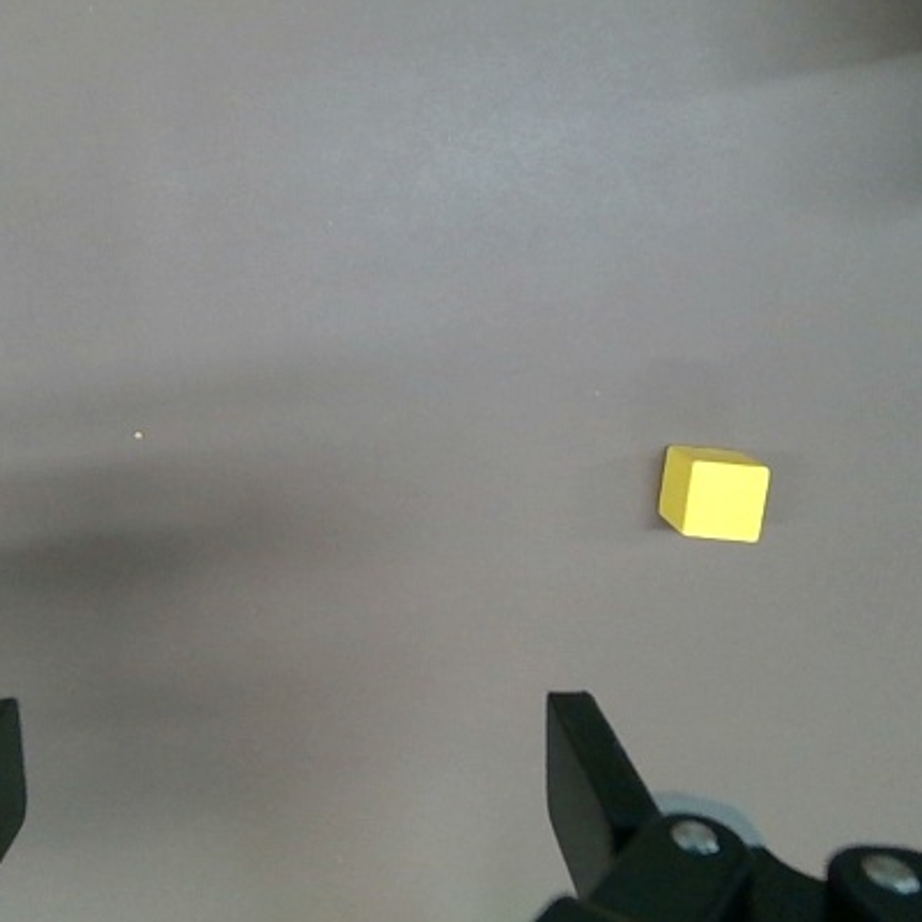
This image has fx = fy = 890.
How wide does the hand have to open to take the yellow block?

The estimated width of the yellow block is 0.06 meters.

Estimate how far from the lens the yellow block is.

The camera sees the yellow block at a depth of 0.56 meters.

